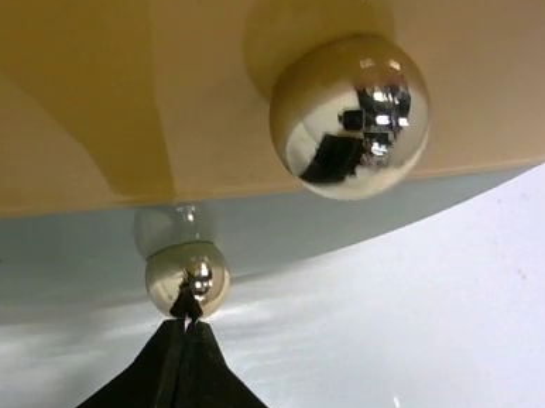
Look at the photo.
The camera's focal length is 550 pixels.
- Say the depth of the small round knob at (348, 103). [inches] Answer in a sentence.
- From the viewpoint of this photo, the small round knob at (348, 103) is 3.0 inches away.
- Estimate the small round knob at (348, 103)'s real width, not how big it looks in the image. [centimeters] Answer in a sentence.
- To fit around the small round knob at (348, 103), the fingers should spread 2.3 centimeters.
